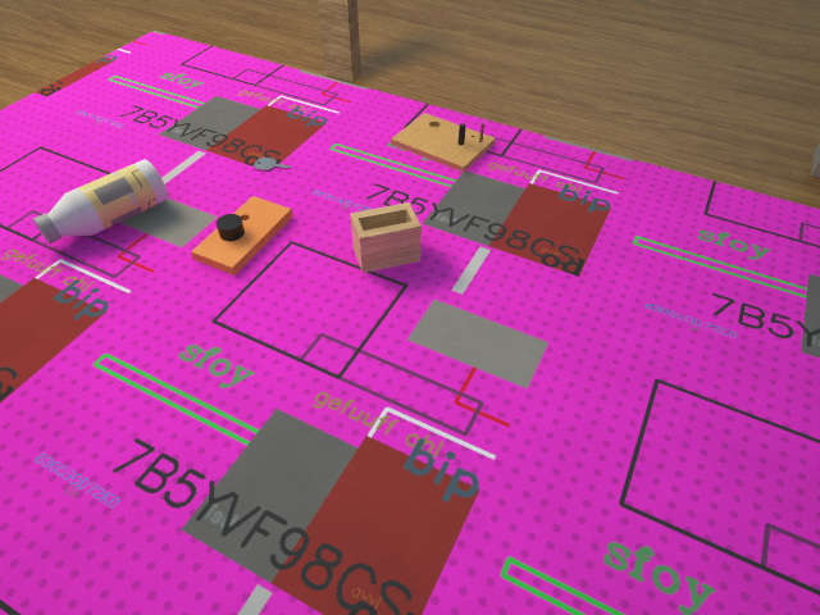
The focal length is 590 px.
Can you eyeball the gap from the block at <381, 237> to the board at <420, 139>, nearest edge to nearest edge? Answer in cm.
About 14.1 centimetres.
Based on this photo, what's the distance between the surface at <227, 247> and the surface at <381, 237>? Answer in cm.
About 17.0 centimetres.
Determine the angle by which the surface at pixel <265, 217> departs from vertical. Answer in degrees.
About 90°.
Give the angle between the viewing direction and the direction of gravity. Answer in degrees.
About 42°.
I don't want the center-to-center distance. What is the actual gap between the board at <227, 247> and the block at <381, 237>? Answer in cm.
About 8.9 centimetres.
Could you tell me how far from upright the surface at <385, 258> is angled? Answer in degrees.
About 0°.
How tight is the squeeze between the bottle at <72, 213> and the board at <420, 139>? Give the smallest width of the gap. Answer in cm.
About 28.8 centimetres.
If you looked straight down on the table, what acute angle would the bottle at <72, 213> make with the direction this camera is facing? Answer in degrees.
About 45°.
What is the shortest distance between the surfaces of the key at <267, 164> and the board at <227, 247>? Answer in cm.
About 6.4 centimetres.
